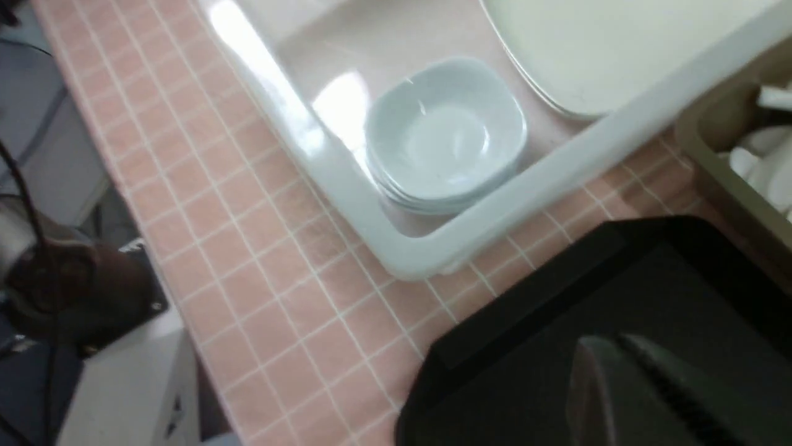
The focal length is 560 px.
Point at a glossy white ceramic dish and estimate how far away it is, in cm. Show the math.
Location: (447, 127)
Opposite edges: (372, 173), (515, 100)
Apparent size = sqrt((515 - 372)^2 + (173 - 100)^2) = 161 px
Physical size: about 13.0 cm
Depth = focal length * physical size / apparent size = 560 * 13.0 / 161 = 45.2 cm
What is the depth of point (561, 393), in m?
0.430
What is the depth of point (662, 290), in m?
0.442
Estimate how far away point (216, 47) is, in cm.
62.2
